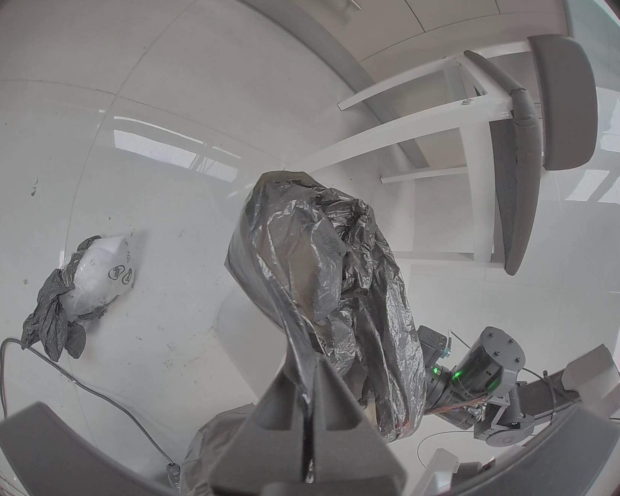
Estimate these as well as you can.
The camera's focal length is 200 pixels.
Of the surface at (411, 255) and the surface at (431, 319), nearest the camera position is the surface at (411, 255).
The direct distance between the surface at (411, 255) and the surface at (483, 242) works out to 7.7in.
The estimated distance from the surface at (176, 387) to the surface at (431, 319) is 42.8in.
